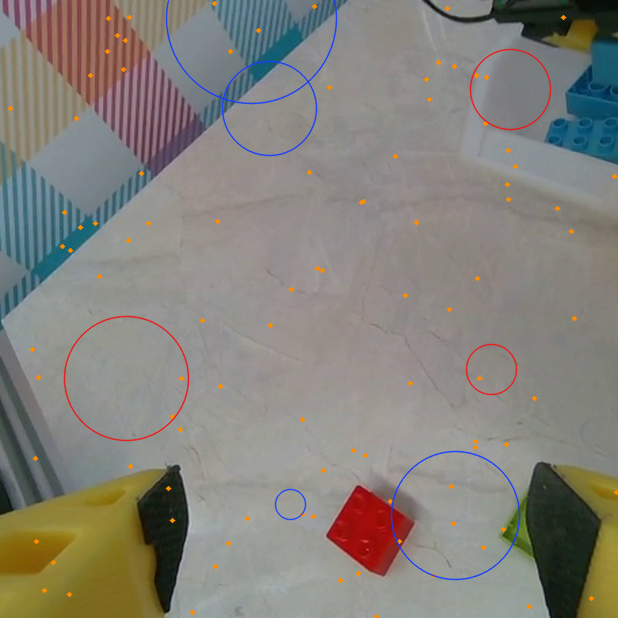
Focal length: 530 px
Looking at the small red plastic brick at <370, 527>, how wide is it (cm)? ~4 cm
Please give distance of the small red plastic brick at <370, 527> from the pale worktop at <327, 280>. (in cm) ~18 cm
